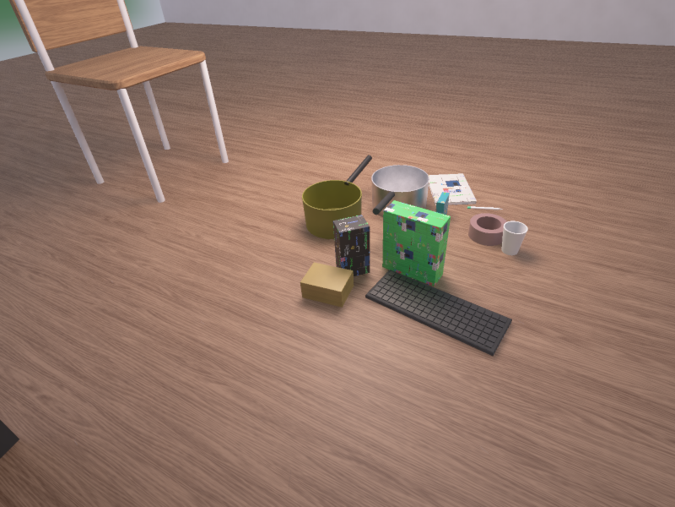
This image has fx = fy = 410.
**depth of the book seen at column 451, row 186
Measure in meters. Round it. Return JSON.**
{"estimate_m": 1.6}

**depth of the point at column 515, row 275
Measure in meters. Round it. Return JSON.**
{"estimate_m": 1.2}

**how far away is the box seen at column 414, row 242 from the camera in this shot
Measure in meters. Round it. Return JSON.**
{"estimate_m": 1.1}

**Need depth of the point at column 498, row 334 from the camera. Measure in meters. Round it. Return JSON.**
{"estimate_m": 1.0}

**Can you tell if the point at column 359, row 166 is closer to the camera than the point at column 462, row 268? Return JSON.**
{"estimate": false}

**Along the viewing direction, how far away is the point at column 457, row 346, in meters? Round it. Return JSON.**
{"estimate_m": 1.0}

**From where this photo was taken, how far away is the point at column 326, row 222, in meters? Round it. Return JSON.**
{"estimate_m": 1.3}

